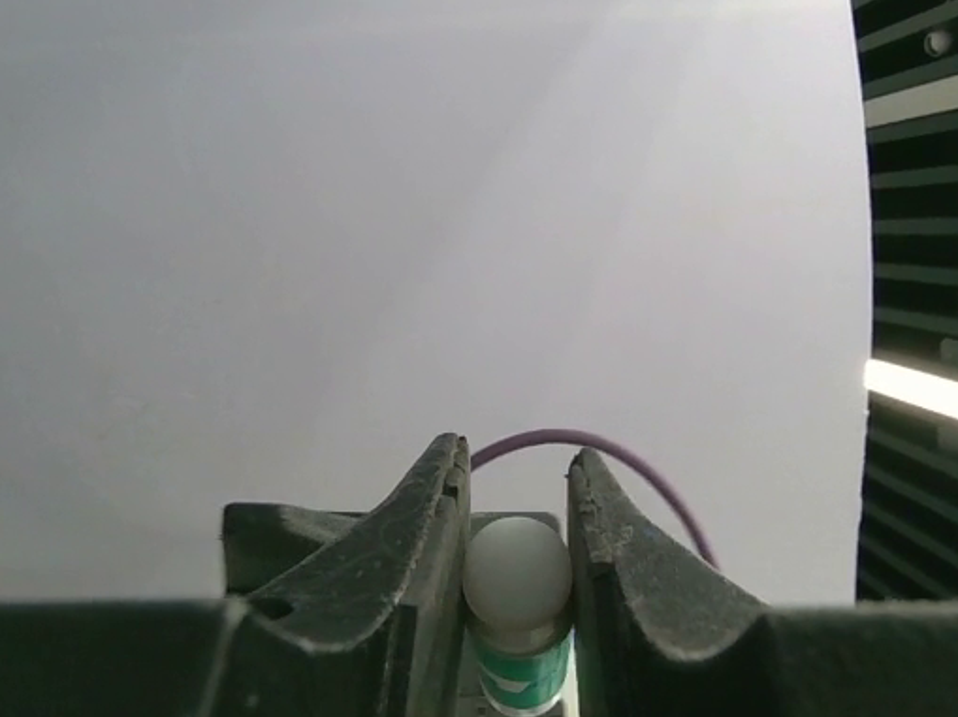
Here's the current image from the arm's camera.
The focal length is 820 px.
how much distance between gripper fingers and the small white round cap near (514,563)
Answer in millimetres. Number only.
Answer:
23
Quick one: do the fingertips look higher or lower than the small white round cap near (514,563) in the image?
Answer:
higher
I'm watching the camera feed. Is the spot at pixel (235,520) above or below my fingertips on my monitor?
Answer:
below
